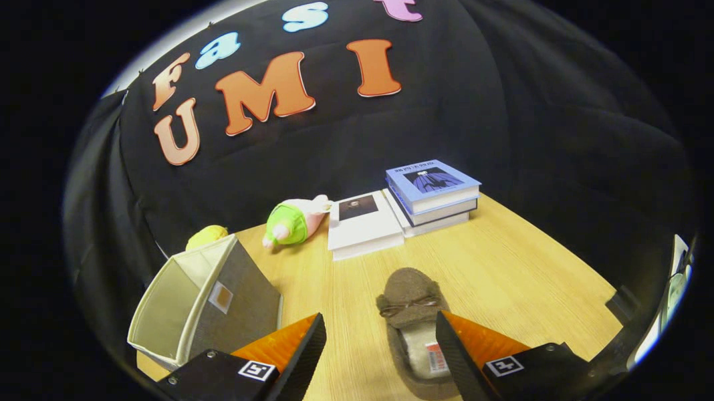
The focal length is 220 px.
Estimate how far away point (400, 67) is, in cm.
60.0
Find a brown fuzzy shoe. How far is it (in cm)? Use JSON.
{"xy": [410, 301], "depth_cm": 24.5}
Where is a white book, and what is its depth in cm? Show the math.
Location: (366, 231)
Endpoints: (328, 233), (394, 216)
Size in pixels = sqrt((394 - 328)^2 + (233 - 216)^2) = 68 px
Real size ≈ 16.3 cm
Distance from the camera = focal length * real size / size in pixels = 220 * 16.3 / 68 = 52.7 cm
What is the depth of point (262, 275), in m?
0.340
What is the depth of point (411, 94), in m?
0.669
